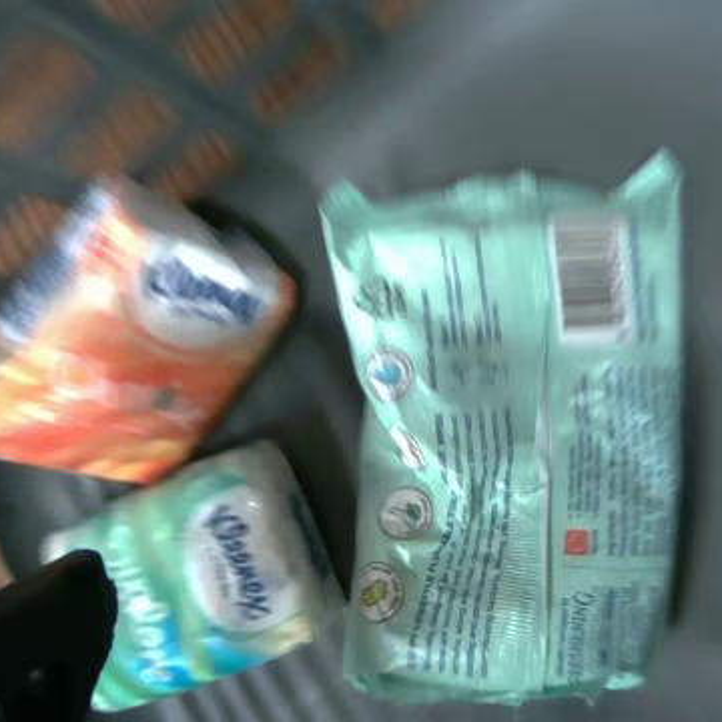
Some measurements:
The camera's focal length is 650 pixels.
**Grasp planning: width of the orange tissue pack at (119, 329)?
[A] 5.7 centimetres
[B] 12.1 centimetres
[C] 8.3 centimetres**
[A] 5.7 centimetres

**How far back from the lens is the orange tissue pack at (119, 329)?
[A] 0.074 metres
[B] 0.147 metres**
[B] 0.147 metres

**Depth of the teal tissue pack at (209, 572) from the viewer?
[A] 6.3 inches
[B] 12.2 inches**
[A] 6.3 inches

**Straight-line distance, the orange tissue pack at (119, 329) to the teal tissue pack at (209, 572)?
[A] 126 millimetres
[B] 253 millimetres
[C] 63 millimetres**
[C] 63 millimetres

